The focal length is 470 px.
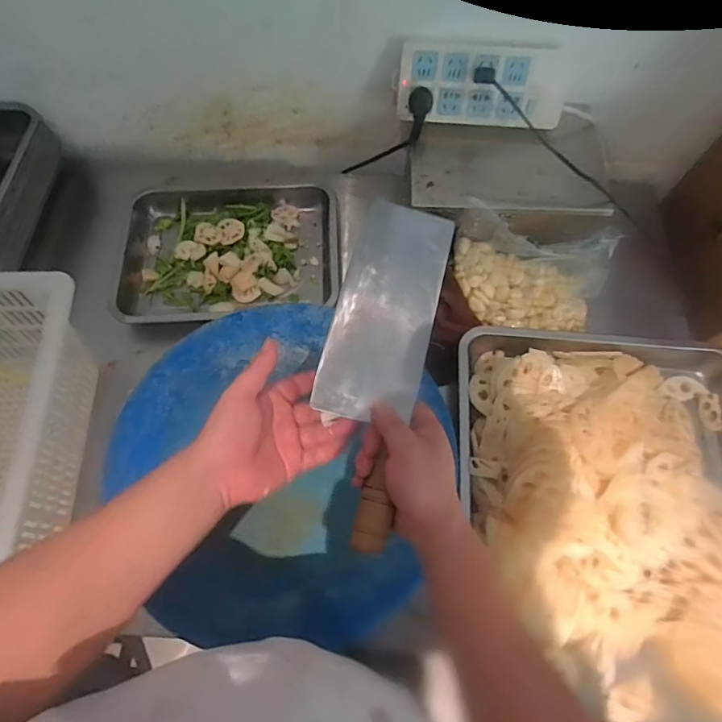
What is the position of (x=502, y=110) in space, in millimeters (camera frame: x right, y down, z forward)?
(200, -354, 666)

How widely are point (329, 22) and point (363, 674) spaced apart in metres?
0.733

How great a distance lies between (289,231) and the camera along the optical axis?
79.2 centimetres

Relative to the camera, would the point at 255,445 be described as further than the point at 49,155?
No

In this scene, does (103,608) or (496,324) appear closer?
(103,608)

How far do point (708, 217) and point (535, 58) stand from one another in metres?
0.381

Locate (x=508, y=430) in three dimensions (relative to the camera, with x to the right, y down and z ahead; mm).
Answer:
(186, 88, 596)

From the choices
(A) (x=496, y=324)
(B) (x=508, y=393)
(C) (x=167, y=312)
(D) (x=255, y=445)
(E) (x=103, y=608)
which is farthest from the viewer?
(C) (x=167, y=312)

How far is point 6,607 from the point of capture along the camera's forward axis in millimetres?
281

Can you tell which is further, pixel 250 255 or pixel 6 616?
pixel 250 255

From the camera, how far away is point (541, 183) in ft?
2.142

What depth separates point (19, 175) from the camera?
2.420 feet

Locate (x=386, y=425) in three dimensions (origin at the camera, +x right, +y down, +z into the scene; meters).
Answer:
(0.022, 0.055, 0.404)

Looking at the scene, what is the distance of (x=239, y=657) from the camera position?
319 mm

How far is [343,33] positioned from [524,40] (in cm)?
24.3

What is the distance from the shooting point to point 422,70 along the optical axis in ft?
2.123

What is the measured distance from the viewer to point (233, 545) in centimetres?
52.5

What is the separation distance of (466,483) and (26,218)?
81.0 cm

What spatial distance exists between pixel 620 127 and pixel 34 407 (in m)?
0.899

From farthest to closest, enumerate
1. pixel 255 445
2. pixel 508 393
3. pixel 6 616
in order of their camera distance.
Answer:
1. pixel 508 393
2. pixel 255 445
3. pixel 6 616

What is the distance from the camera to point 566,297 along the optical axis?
0.689 m

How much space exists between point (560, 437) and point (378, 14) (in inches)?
23.41

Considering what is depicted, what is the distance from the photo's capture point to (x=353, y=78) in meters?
0.692
